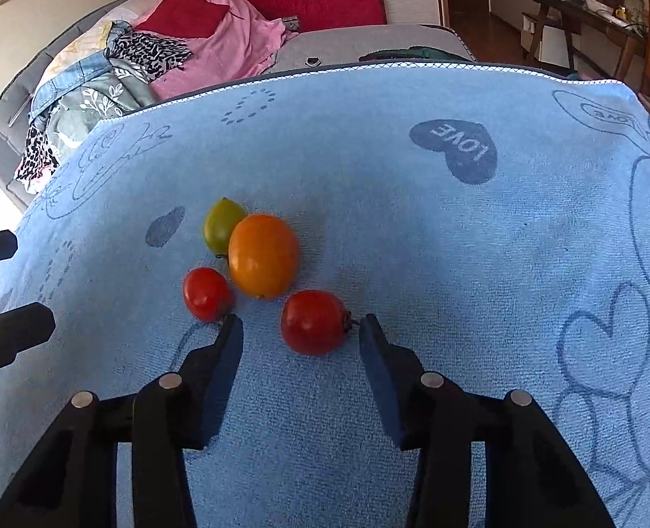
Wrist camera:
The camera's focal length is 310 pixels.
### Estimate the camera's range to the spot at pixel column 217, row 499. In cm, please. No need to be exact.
10 cm

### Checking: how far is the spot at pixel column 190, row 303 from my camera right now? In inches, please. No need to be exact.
6 in

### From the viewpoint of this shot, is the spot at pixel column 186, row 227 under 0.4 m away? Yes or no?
yes

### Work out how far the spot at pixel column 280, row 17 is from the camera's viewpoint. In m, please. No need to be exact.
2.15 m

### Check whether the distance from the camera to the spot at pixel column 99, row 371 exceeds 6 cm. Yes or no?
yes

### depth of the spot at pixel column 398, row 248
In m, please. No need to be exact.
0.16 m

